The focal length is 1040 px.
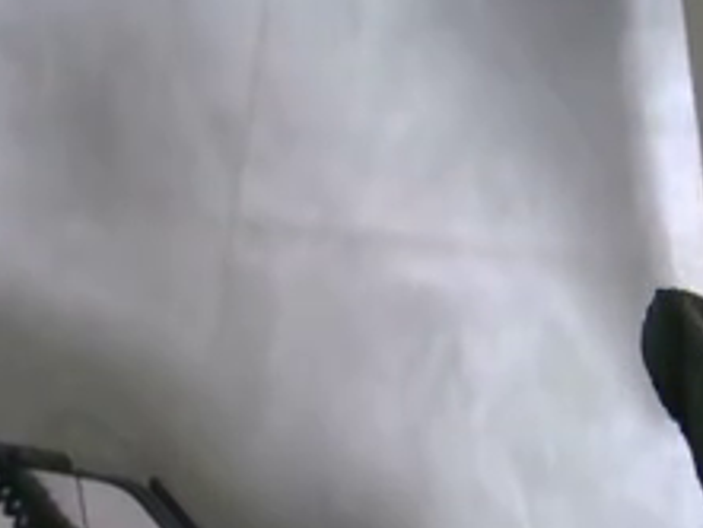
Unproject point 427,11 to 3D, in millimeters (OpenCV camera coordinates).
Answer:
(54, -192, 831)

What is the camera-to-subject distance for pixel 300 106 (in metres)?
0.823

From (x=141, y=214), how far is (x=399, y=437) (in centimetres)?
26.4

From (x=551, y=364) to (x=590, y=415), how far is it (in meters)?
0.046

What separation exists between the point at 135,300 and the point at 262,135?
0.163 meters

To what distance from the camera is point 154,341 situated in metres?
0.799

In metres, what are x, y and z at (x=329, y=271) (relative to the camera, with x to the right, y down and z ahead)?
(-0.019, 0.007, 0.804)

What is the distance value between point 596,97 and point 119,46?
369mm

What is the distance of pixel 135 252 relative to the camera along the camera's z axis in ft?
2.653

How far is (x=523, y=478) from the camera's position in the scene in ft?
2.564

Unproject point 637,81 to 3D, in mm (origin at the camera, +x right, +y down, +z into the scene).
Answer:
(205, -132, 818)

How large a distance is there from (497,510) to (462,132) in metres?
0.284

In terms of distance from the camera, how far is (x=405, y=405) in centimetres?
78.9

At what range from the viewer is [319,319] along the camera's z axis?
2.623 feet

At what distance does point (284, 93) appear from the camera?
32.45 inches

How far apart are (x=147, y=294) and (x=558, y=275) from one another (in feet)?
1.012

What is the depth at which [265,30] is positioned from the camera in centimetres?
83.3

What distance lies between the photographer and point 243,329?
79.8 cm
